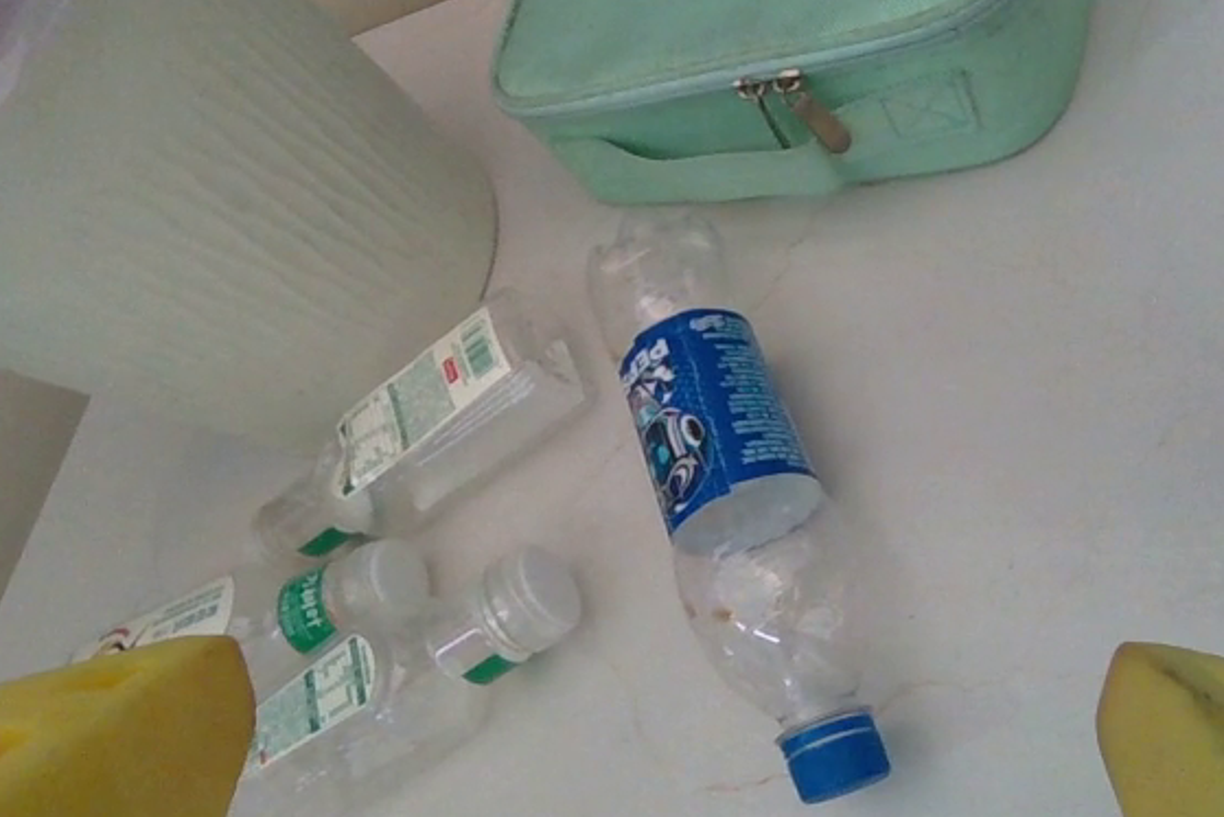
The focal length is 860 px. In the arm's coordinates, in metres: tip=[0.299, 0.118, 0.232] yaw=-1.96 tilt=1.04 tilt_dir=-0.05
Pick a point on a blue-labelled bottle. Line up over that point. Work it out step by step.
Blue-labelled bottle: pixel (758, 537)
Where the gripper would land: (1032, 775)
Offset right in the picture ≈ -0.065 m
Offset up in the picture ≈ 0.072 m
Picture right, in the arm's axes = (cos(yaw), sin(yaw)) = (cos(-1.96), sin(-1.96)) = (-0.379, -0.925)
Picture up, in the arm's axes = (-sin(yaw), cos(yaw)) = (0.925, -0.379)
Move = offset right · picture right + offset up · picture up = -0.065 · (-0.379, -0.925) + 0.072 · (0.925, -0.379) = (0.091, 0.033) m
New position = tip + move = (0.299, 0.118) + (0.091, 0.033) = (0.390, 0.151) m
Distance to move = √(0.091² + 0.033²) = 0.097 m
Lined up before the move (within 0.02 m)? 0.097 ≥ 0.02, so no
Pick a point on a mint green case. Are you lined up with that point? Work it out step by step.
Mint green case: pixel (738, 22)
Where the gripper would land: (1032, 775)
Offset right in the picture ≈ -0.046 m
Offset up in the picture ≈ 0.265 m
Picture right, in the arm's axes = (cos(yaw), sin(yaw)) = (cos(-1.96), sin(-1.96)) = (-0.379, -0.925)
Picture up, in the arm's axes = (-sin(yaw), cos(yaw)) = (0.925, -0.379)
Move = offset right · picture right + offset up · picture up = -0.046 · (-0.379, -0.925) + 0.265 · (0.925, -0.379) = (0.263, -0.058) m
New position = tip + move = (0.299, 0.118) + (0.263, -0.058) = (0.562, 0.060) m
Distance to move = √(0.263² + (-0.058)²) = 0.269 m
Lined up (within 0.02 m)? 0.269 ≥ 0.02, so no
